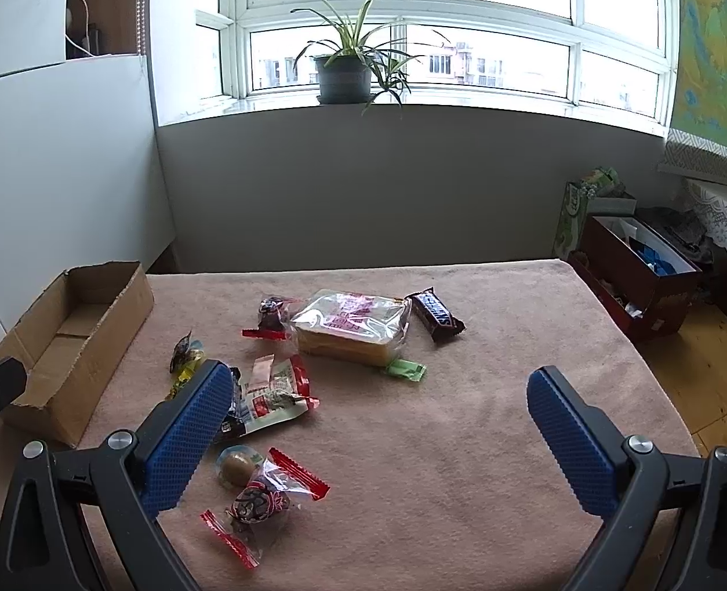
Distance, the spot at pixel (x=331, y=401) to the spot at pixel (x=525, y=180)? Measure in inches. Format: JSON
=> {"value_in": 31.5}
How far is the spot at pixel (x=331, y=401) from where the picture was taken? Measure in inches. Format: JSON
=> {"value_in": 12.3}
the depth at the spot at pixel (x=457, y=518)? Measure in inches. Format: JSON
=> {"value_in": 8.4}
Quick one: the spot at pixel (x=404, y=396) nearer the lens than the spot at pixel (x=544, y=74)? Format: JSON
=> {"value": true}
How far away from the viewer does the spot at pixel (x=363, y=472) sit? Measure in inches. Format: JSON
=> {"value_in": 9.9}
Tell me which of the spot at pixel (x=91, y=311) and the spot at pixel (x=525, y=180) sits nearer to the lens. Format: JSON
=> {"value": "spot at pixel (x=91, y=311)"}
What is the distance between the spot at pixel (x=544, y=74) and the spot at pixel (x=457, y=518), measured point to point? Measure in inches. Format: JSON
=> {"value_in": 70.0}
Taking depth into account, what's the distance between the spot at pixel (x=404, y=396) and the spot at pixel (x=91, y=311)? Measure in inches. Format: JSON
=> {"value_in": 17.6}
